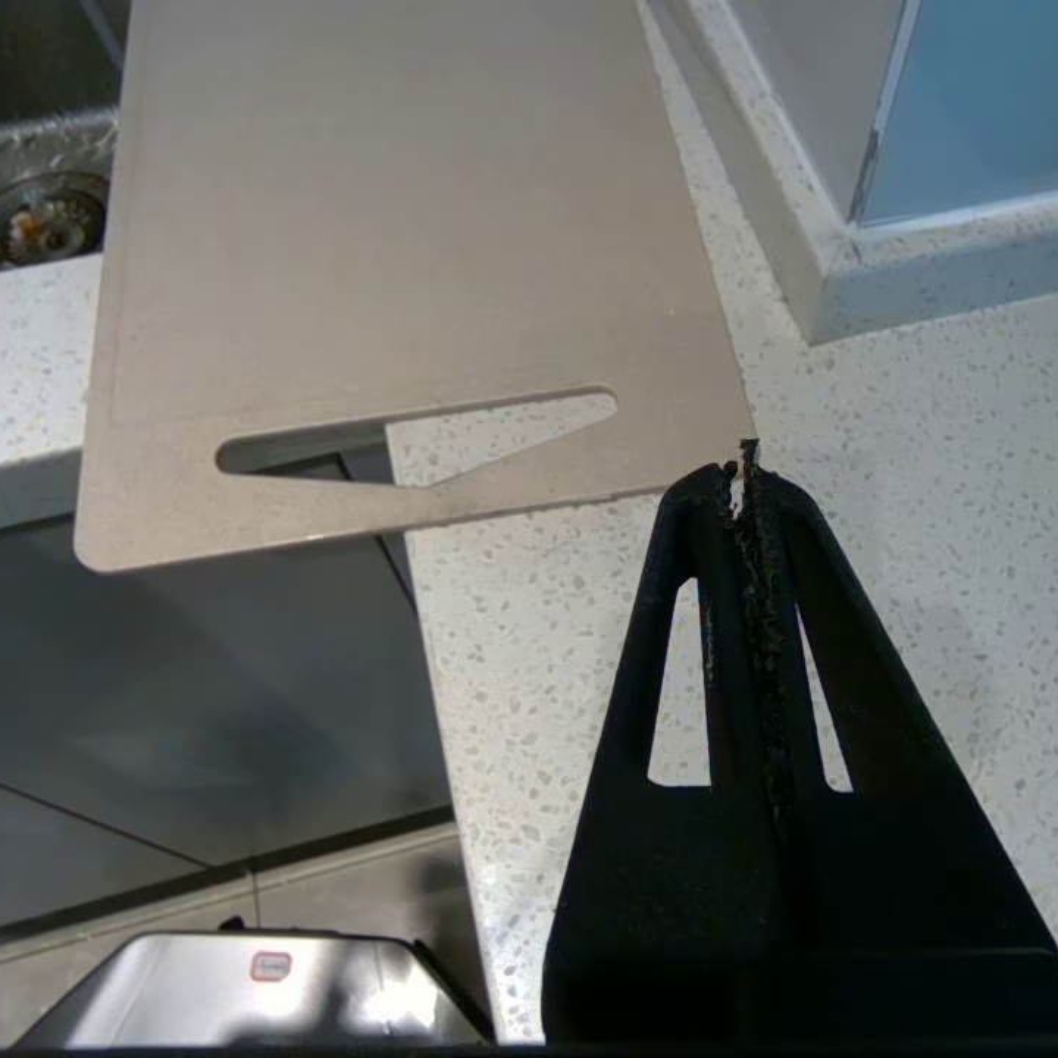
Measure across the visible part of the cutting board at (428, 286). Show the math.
True size: about 24.7 cm
Opposite edges: (100, 286), (714, 286)
Size in the image = 714 - 100 = 614 px
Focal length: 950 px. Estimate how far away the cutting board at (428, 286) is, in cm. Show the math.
Distance = focal length * true size / size in the image = 950 * 24.7 / 614 = 38.2 cm
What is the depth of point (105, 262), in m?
0.38
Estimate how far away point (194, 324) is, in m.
0.37
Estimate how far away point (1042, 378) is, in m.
0.37
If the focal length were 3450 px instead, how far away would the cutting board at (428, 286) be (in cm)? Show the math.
Distance = focal length * true size / size in the image = 3450 * 24.7 / 614 = 138.8 cm
